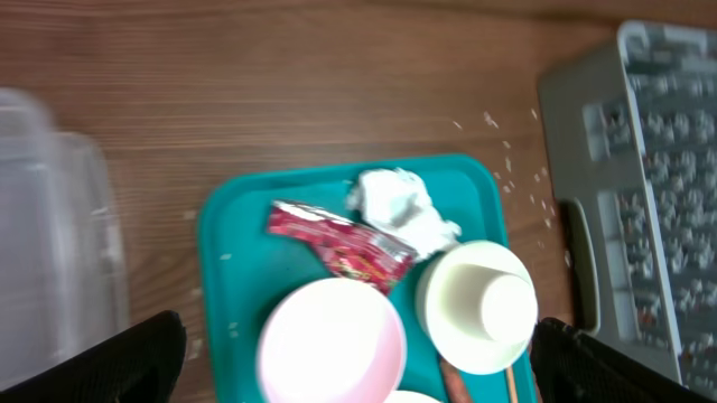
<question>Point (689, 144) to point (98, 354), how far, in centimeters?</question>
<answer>around 60.8 centimeters</answer>
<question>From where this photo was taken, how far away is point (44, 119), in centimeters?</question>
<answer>around 29.3 centimeters</answer>
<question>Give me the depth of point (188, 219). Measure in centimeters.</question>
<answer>around 31.6 centimeters</answer>
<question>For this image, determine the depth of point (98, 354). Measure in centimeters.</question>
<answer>around 6.7 centimeters</answer>
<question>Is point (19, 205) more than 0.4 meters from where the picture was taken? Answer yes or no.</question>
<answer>no</answer>
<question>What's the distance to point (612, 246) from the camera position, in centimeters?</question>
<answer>around 38.2 centimeters</answer>
